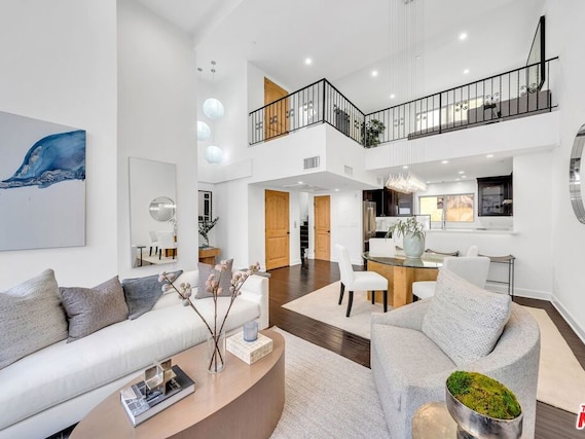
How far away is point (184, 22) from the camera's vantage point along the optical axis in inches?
155

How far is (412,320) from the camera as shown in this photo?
1.91 metres

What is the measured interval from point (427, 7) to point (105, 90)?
5.27 meters

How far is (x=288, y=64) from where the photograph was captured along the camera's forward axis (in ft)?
19.5

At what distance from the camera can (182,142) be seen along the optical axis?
3.86m

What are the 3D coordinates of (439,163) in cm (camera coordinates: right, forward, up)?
(305, 485, 115)

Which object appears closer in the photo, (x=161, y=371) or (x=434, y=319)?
(x=161, y=371)

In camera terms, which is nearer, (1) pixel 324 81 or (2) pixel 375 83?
(1) pixel 324 81

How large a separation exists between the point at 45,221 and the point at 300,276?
433 cm

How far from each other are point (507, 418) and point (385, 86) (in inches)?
310

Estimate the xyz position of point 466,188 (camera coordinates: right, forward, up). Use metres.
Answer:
(5.72, 7.70, 1.02)

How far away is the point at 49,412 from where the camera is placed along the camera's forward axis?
139 cm

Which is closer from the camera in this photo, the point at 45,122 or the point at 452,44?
the point at 45,122

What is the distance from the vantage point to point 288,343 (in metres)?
2.56

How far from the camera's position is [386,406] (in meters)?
1.51

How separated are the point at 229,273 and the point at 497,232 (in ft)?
15.4

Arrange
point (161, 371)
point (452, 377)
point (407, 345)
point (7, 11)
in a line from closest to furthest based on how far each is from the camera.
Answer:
point (452, 377) → point (161, 371) → point (407, 345) → point (7, 11)

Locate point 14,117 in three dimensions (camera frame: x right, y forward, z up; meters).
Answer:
(-2.52, 2.21, 0.93)

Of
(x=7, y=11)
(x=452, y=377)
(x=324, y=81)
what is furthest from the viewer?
(x=324, y=81)

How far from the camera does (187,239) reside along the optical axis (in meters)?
3.93

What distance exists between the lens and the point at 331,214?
24.7 feet

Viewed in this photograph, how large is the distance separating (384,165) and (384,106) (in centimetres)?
371

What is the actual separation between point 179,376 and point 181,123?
3.66 metres
